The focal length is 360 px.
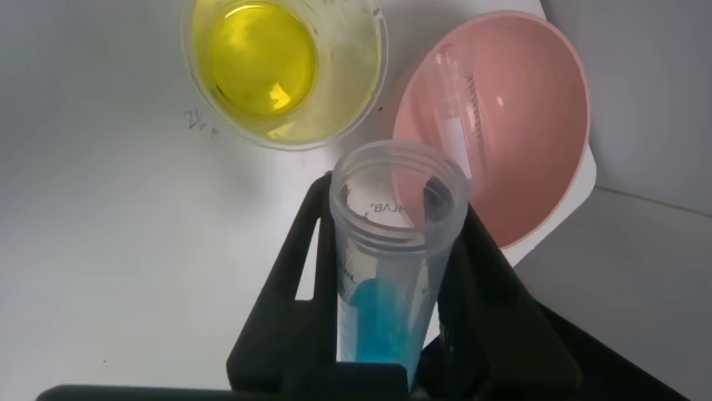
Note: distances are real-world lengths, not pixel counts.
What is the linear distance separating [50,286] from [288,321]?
0.238 metres

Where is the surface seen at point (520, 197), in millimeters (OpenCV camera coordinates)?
(128, -5, 276)

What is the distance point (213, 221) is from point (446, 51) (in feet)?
0.617

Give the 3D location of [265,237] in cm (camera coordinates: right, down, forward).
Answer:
(-6.5, 2.5, 26.7)

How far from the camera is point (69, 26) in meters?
0.194

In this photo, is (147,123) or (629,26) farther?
(629,26)

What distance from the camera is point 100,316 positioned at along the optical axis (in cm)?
24.2

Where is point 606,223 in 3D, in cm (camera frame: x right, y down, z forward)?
(29.1, 2.2, 41.1)

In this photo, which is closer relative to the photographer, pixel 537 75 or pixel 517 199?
pixel 537 75

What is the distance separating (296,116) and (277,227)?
0.082 metres

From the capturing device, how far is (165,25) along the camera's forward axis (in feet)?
0.684

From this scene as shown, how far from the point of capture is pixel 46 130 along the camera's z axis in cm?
20.3

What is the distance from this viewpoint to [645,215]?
0.361m

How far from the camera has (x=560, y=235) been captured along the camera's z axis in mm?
489

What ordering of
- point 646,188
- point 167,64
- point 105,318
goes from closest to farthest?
point 167,64 → point 105,318 → point 646,188

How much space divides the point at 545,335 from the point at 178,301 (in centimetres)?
25.3

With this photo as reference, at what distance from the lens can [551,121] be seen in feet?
0.863

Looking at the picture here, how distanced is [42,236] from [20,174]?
3.9cm

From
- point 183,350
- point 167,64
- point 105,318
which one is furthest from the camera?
point 183,350

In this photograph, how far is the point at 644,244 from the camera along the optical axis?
0.385m

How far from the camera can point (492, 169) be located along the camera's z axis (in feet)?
0.957

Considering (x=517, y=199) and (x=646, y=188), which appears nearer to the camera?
(x=517, y=199)

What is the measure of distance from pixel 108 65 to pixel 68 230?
10.3cm
